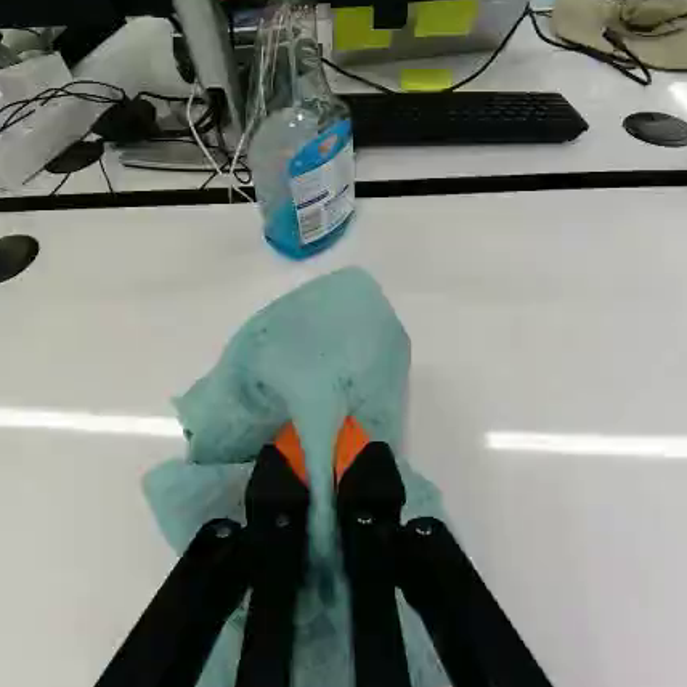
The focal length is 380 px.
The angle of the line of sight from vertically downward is 36 degrees.
